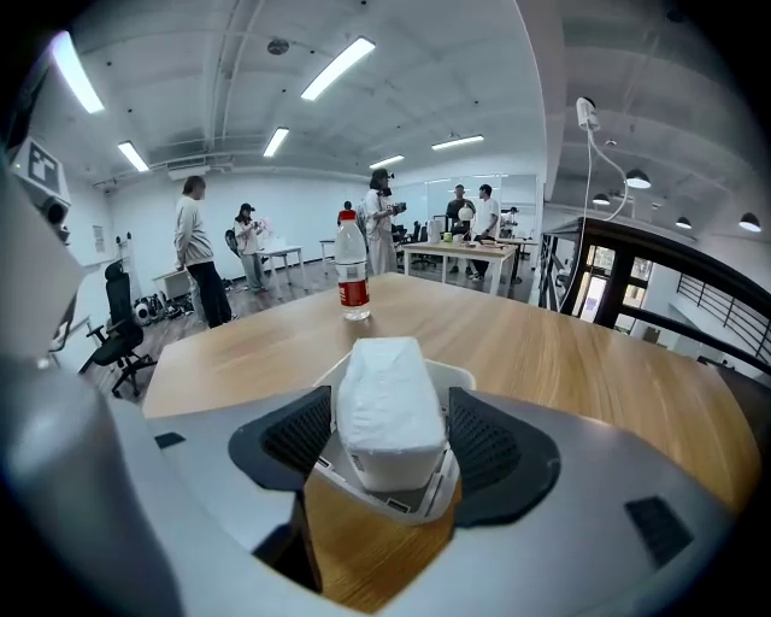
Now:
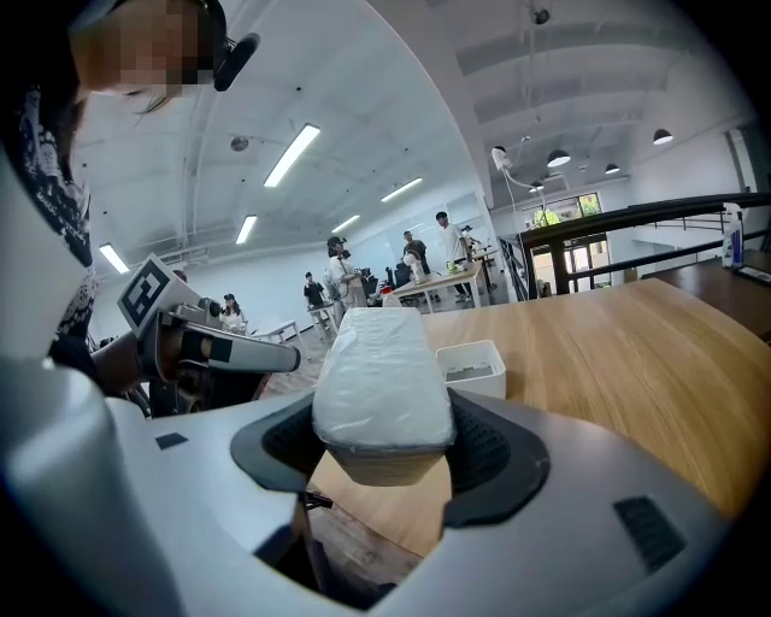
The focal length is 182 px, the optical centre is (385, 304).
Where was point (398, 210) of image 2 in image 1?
[446, 165]
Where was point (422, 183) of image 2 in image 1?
[482, 144]
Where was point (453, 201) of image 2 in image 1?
[509, 177]
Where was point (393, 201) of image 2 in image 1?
[444, 153]
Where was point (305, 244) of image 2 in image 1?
[338, 172]
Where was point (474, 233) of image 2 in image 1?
[519, 218]
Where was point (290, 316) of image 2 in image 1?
[303, 241]
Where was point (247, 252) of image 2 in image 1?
[274, 167]
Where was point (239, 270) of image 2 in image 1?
[263, 184]
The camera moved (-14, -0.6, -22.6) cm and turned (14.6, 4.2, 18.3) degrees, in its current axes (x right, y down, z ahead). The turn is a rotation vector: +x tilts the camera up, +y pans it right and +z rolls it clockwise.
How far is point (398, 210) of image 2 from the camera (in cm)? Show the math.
Same point in image 1: (446, 165)
Lens distortion: too large to triangulate
Estimated depth ≈ 524.7 cm
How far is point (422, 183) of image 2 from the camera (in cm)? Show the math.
Same point in image 1: (482, 144)
Lens distortion: too large to triangulate
Estimated depth ≈ 477.0 cm
